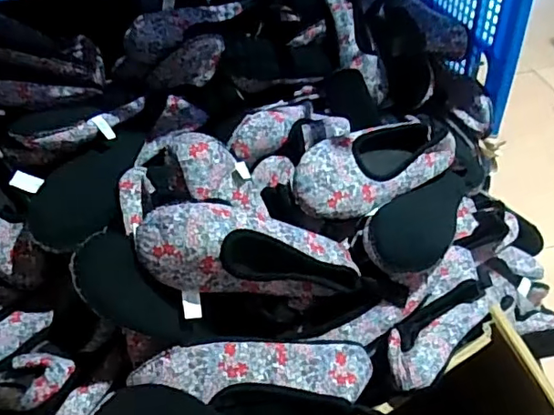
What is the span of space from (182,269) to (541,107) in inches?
52.71

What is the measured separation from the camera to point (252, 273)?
58.6cm

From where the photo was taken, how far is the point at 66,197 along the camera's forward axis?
649 mm

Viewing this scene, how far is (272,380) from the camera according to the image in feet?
1.895

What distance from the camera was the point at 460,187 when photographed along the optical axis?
78.6 cm

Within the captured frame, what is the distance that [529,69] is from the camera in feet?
5.315

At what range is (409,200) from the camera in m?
0.703

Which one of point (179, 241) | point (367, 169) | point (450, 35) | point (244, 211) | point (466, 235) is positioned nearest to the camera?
point (179, 241)

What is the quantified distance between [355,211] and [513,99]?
3.763 feet

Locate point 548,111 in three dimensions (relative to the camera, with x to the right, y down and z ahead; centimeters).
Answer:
(76.2, -27.0, 151.7)

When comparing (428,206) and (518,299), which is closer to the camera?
(428,206)

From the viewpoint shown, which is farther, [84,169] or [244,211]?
[84,169]

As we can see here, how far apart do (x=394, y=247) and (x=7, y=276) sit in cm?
45.7

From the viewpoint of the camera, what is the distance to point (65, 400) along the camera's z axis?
0.579 meters

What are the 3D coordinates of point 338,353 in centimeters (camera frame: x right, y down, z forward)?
(6.8, 16.1, 59.9)

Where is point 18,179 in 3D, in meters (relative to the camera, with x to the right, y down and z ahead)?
(-0.306, -0.033, 0.651)

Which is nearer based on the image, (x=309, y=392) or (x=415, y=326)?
(x=309, y=392)

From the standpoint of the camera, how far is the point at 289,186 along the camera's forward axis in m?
0.678

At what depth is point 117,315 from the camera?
0.575 metres

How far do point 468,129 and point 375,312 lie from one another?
425mm

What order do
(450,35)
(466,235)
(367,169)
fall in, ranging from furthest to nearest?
(450,35), (466,235), (367,169)

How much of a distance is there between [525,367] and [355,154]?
0.320 m

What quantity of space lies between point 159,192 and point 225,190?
0.074 metres
